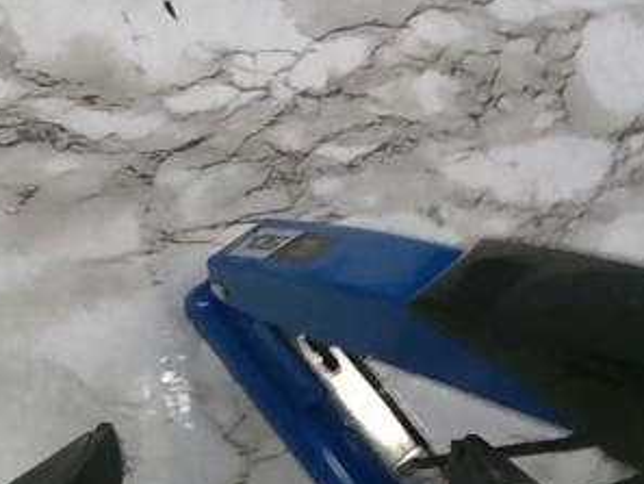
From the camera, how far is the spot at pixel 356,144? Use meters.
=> 0.292
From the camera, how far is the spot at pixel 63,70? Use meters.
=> 0.262
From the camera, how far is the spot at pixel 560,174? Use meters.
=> 0.320
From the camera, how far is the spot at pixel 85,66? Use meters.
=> 0.265
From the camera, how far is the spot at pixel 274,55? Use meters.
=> 0.291
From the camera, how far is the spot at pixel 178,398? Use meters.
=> 0.244
